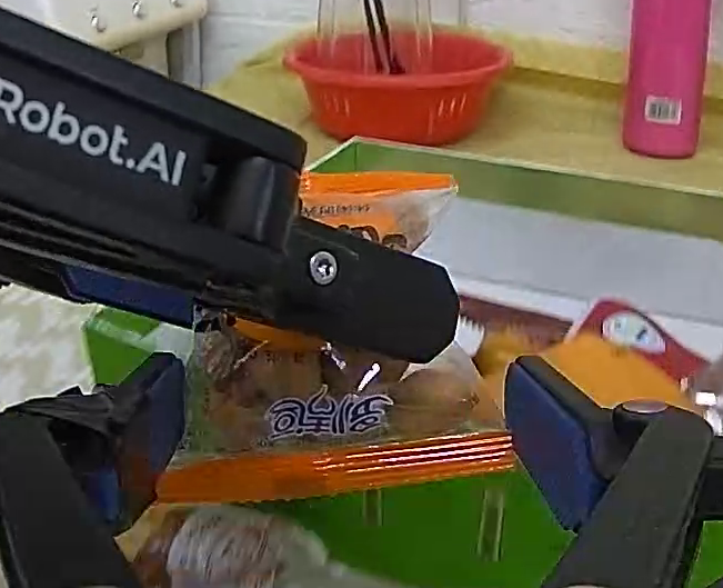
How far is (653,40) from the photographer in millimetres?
582

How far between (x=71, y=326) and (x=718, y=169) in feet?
1.55

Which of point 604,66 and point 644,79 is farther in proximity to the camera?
point 604,66

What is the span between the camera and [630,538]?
0.07 m

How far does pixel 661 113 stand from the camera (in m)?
0.60

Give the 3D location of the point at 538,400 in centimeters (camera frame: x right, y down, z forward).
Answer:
(2.6, 1.6, 12.2)

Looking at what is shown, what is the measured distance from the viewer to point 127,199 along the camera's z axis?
0.09 metres

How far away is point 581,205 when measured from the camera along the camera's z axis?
1.277 ft

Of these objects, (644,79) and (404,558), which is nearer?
(404,558)

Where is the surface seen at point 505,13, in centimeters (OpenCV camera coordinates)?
(13.0, -24.7, 70.2)

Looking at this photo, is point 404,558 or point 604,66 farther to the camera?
point 604,66

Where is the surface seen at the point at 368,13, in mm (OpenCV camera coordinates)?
(6, -219, 625)

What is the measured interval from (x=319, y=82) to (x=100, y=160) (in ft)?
1.80

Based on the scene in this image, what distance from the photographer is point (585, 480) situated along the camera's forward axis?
105 mm

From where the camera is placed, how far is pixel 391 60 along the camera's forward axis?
25.27 inches

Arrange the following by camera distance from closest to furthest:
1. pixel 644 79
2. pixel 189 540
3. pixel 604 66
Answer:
pixel 189 540 < pixel 644 79 < pixel 604 66

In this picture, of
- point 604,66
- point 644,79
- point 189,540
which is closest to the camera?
point 189,540

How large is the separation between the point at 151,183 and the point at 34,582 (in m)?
0.04

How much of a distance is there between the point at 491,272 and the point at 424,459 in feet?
0.96

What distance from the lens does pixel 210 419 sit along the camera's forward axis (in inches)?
5.57

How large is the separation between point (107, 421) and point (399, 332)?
0.05 metres

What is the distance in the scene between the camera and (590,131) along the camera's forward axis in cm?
65.7
